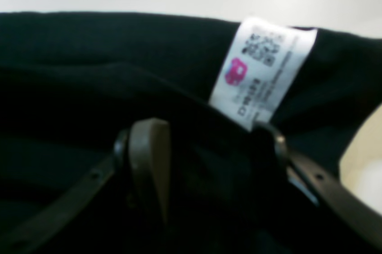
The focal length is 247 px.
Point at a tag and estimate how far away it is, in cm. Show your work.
Location: (261, 72)
Edges: (230, 117), (281, 26)
Size in pixels = sqrt((281 - 230)^2 + (117 - 26)^2) = 104 px
Actual size ≈ 4.1 cm
Depth = focal length * actual size / size in pixels = 247 * 4.1 / 104 = 9.7 cm
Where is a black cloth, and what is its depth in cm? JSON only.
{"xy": [55, 54], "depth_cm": 11.0}
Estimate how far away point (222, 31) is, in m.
0.103
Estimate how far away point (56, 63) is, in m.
0.109
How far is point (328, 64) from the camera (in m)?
0.100
